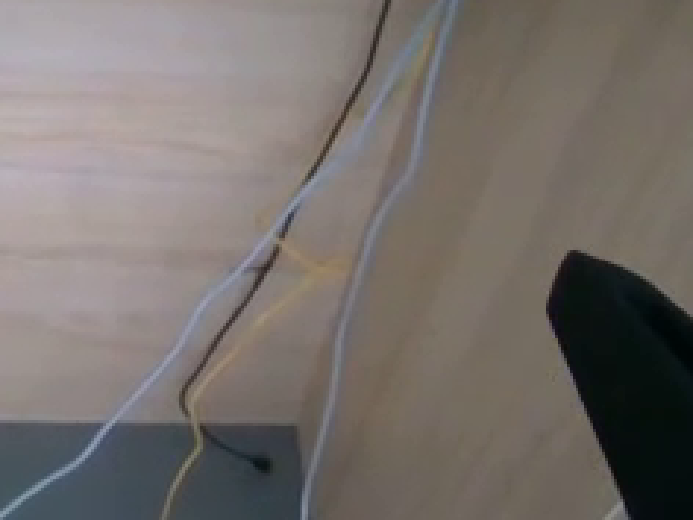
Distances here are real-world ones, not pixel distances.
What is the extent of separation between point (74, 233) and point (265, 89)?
264mm

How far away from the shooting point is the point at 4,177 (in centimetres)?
98.2

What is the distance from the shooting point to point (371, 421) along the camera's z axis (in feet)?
3.53

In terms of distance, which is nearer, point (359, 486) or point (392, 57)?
point (392, 57)

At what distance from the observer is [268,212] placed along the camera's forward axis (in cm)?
107.9

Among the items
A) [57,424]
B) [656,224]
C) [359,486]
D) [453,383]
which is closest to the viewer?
[656,224]

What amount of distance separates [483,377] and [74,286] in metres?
0.49

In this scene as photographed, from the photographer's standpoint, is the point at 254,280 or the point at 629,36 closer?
the point at 629,36

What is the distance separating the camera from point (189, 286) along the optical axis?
3.737 ft

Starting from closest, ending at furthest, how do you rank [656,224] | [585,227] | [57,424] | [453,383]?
[656,224]
[585,227]
[453,383]
[57,424]

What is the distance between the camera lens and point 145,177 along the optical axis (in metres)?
1.02

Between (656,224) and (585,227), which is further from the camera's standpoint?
(585,227)

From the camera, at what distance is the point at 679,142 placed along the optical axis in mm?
633

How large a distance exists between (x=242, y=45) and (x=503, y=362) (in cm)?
36.6

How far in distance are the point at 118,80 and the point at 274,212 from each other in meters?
0.24

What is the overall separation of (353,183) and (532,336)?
0.33 m

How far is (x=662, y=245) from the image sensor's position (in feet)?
2.10

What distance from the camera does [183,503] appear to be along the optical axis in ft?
4.07

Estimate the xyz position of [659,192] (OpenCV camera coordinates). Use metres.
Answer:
(0.178, -0.038, 0.648)

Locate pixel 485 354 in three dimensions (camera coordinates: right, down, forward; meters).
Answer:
(0.108, 0.077, 0.844)

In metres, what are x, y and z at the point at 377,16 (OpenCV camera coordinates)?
(0.024, -0.215, 0.933)

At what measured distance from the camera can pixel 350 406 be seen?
113.9cm

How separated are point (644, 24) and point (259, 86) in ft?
1.28
